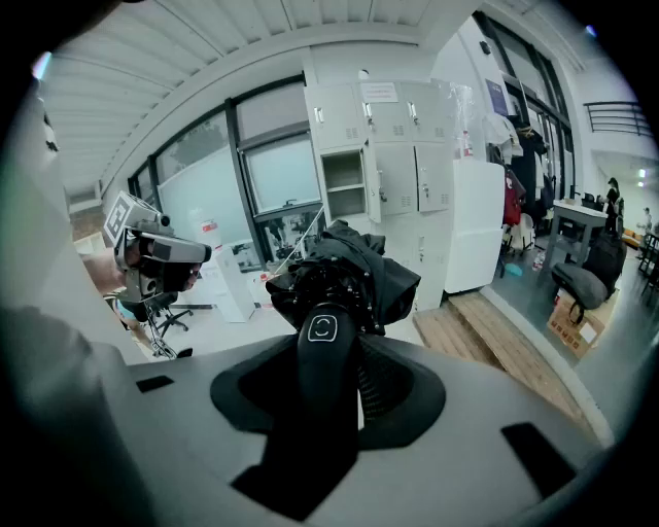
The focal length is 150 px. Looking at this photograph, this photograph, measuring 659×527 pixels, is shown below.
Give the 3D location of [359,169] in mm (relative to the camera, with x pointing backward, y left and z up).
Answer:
(-1181, -246, 772)

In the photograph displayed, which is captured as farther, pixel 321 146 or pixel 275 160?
pixel 275 160

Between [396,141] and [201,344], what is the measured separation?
2604 mm

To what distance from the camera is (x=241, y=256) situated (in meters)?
2.019

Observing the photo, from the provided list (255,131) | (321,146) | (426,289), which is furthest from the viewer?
(255,131)

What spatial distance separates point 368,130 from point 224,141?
1.748 m

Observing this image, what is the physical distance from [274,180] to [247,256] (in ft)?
3.560

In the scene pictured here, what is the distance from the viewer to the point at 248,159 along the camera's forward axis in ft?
4.803

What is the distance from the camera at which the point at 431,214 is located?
0.909 metres

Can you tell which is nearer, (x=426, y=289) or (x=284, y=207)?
(x=426, y=289)

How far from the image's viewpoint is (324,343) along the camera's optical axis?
3.55 inches

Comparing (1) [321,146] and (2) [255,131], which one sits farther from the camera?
(2) [255,131]

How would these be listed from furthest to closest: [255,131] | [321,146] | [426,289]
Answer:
[255,131]
[426,289]
[321,146]

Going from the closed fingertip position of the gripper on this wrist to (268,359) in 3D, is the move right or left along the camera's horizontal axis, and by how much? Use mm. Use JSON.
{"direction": "left", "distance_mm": 24}

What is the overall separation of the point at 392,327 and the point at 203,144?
3.045 m

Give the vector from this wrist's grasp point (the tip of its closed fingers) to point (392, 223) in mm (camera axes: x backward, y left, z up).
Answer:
(-851, -413, 298)

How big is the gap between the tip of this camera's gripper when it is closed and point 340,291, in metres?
0.035

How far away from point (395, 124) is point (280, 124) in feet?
4.152

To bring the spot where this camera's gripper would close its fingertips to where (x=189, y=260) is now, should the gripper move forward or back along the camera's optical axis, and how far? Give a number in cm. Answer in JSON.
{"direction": "forward", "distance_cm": 5.8}

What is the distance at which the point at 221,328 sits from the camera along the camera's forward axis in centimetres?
155.8

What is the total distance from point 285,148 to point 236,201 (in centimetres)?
85.9

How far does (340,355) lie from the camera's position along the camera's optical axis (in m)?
0.087

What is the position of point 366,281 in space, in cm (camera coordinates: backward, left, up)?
(-12.7, -3.0, -1.7)

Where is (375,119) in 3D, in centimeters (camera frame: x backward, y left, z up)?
(-71.4, -26.6, 84.0)

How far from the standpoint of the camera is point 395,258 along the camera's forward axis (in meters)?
1.050

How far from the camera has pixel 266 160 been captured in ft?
4.828

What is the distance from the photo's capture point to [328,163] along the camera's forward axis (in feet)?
3.886
